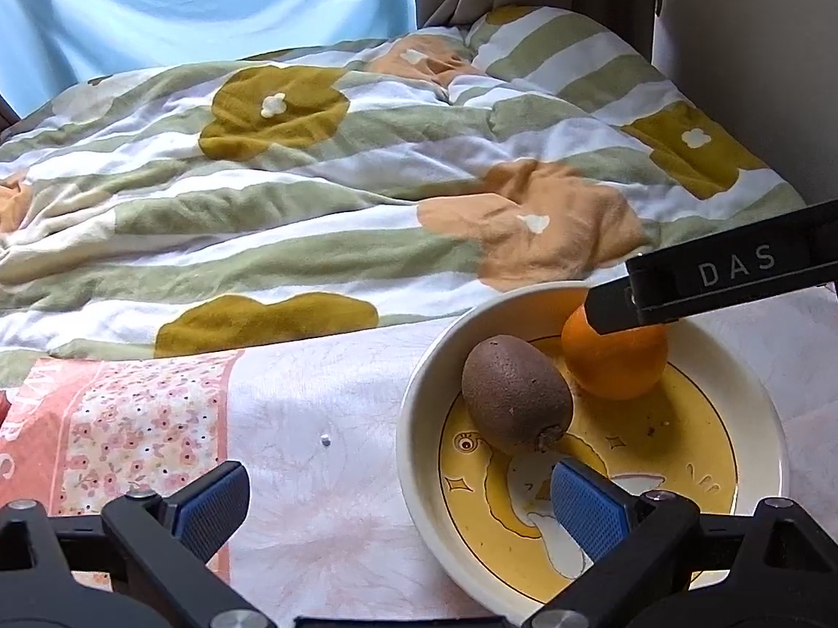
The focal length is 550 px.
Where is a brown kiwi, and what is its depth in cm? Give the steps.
Location: (516, 393)
Opposite edges: (473, 423), (556, 368)
Span in pixels = √((556 − 473)² + (423 − 368)²) = 100 px
Physical span ≈ 4.9 cm
Distance = focal length × physical span / span in pixels = 550 × 4.9 / 100 = 26.9 cm
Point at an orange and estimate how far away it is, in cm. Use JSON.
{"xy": [617, 357], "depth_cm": 25.9}
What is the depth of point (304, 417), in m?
0.297
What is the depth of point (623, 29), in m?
1.142
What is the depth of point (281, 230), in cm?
67.4
